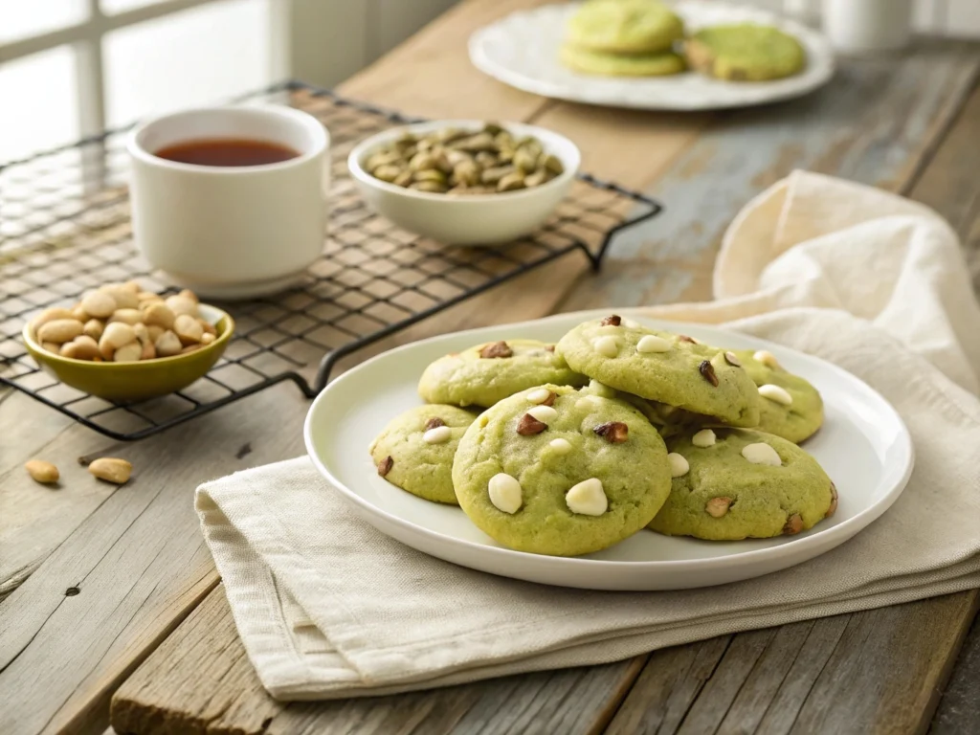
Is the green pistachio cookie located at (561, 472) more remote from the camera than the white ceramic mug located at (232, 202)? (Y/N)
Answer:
N
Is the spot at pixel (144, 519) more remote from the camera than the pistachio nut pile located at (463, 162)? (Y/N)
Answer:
N
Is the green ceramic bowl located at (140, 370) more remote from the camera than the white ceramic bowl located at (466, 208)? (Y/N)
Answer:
N
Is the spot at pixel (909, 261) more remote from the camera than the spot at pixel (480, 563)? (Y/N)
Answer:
Y
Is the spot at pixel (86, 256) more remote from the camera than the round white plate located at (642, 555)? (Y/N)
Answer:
Y
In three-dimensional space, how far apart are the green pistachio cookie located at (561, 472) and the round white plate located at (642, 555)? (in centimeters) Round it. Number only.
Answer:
4
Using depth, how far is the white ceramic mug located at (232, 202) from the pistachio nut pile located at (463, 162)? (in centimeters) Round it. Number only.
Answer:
14
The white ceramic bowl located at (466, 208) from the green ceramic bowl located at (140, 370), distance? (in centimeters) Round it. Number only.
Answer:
21
